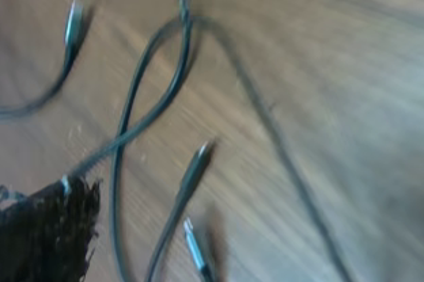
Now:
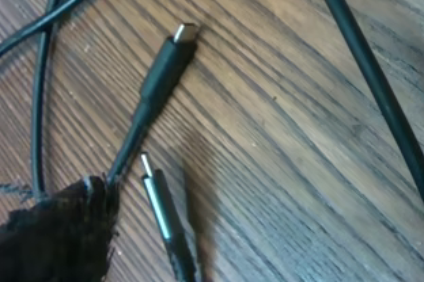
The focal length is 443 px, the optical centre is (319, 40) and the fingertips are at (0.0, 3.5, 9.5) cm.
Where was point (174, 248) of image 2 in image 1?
[202, 273]
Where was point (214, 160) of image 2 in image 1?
[224, 222]
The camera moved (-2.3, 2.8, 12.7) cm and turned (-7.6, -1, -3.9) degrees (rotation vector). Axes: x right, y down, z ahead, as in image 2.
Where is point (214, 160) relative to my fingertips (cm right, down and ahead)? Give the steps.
In image 1: (224, 222)
Lens distortion: small, but the point shifts too little to triangulate reliably
Depth ≈ 15.0 cm
Right of the camera = (x − centre x) × depth ÷ focal length = (214 − 319) × 15.0 ÷ 443 = -3.6 cm
Down from the camera = (y − centre y) × depth ÷ focal length = (160 − 40) × 15.0 ÷ 443 = 4.1 cm
From the fingertips = (right, down, depth) − fingertips = (-3.6, 4.1, 15.0) − (0.0, 3.5, 9.5) = (-3.6, 0.6, 5.5) cm
Between the fingers? no
